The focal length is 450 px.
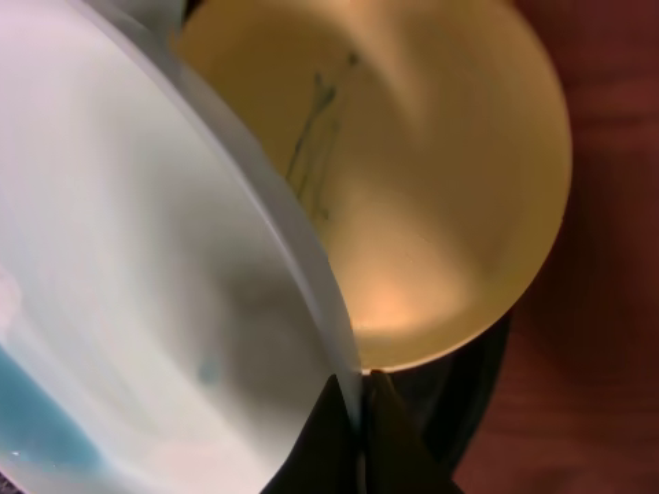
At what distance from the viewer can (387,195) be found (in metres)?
0.21

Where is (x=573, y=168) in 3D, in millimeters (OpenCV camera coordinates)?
(135, -44, 241)

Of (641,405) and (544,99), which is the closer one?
(544,99)

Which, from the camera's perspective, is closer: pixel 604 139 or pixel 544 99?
pixel 544 99

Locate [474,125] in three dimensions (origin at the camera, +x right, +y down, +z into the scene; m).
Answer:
(0.066, -0.056, 0.201)

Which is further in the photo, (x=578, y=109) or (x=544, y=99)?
(x=578, y=109)

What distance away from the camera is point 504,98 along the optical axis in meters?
0.19

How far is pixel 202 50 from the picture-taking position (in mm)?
195

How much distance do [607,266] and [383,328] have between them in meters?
0.14

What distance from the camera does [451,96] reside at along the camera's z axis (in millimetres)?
202

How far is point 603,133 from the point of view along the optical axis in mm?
244

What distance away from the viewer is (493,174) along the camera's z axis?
200 mm

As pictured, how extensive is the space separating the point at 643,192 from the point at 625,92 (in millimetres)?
58

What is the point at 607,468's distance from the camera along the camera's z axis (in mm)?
241

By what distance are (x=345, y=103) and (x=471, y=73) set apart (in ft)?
0.19

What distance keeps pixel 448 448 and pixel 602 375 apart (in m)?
0.10

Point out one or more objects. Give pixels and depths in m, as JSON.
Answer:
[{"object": "yellow plate", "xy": [446, 179], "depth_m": 0.205}]

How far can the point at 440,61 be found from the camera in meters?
0.20
